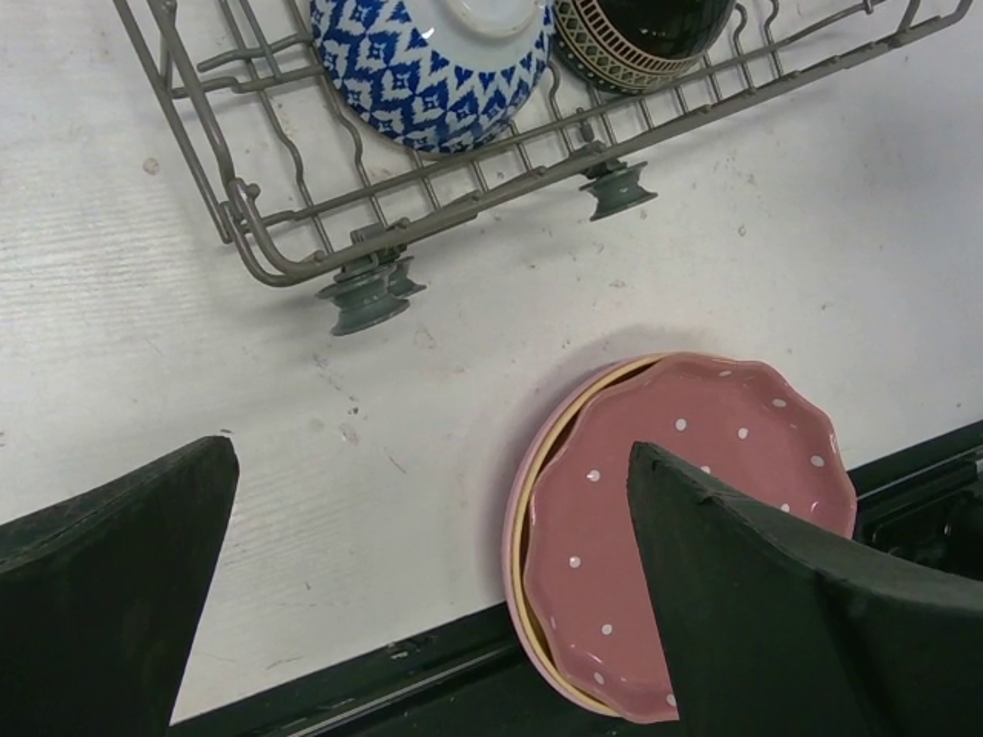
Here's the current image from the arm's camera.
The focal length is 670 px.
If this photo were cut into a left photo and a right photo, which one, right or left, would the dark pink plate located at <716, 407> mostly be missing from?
left
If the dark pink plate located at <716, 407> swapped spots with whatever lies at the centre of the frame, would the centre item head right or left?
right
